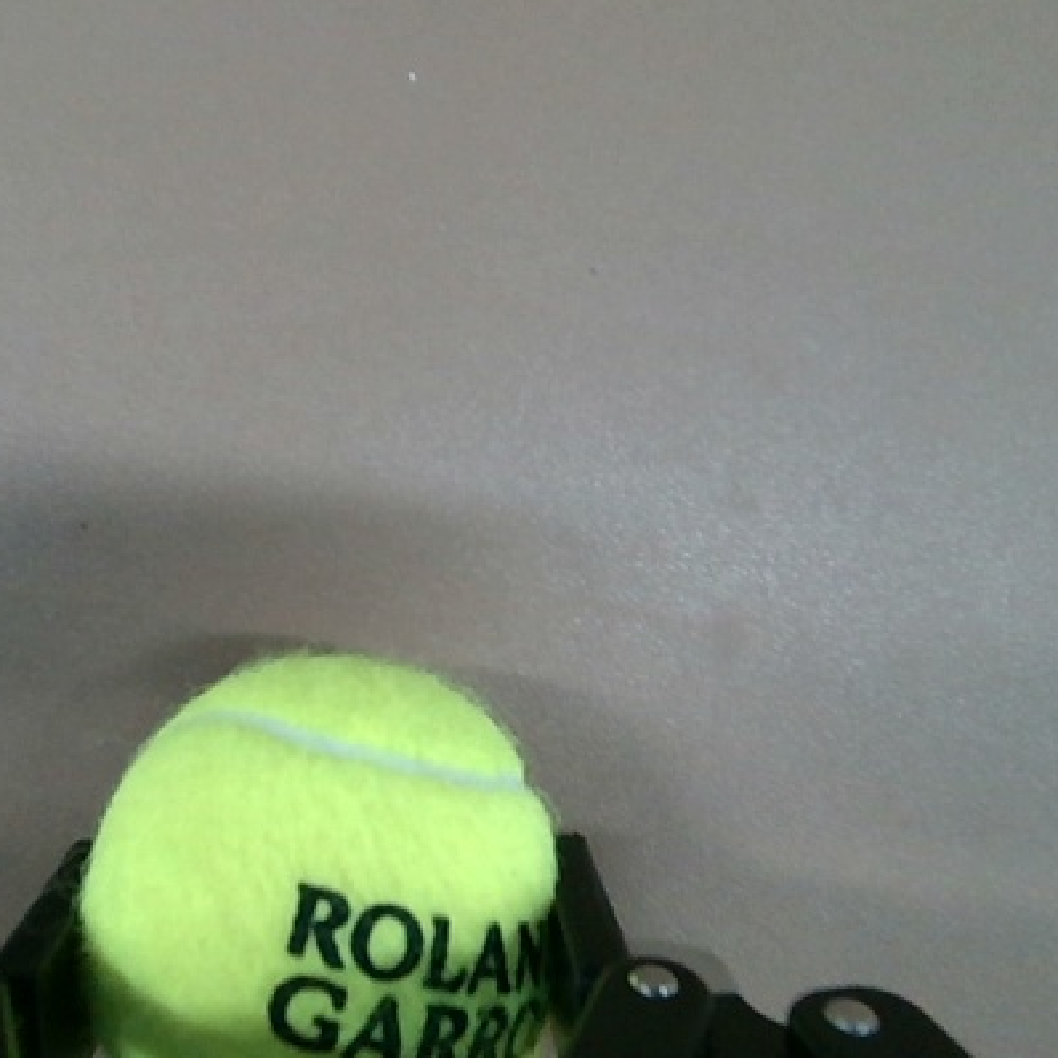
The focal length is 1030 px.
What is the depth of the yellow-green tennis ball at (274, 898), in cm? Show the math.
Real size: about 5.9 cm
Edges: (81, 898), (551, 898)
Apparent size = 551 - 81 = 470 px
Depth = focal length * real size / apparent size = 1030 * 5.9 / 470 = 12.9 cm
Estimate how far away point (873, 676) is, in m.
0.172
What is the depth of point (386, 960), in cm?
11.7
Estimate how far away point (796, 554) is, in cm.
17.4
